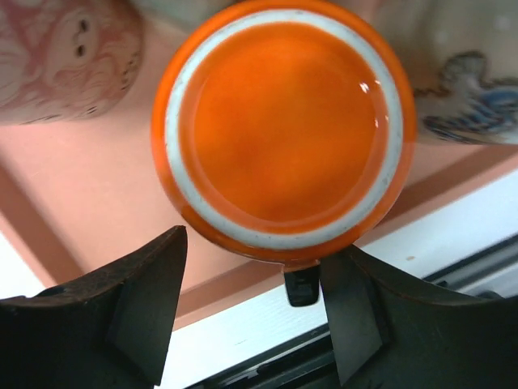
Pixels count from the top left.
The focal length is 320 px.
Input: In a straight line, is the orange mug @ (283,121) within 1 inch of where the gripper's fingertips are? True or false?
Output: false
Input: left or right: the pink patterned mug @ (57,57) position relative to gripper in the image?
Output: left
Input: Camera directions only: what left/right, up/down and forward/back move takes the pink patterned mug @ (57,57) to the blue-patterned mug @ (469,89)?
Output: right by 5.4 inches; down by 0.5 inches; back by 0.2 inches
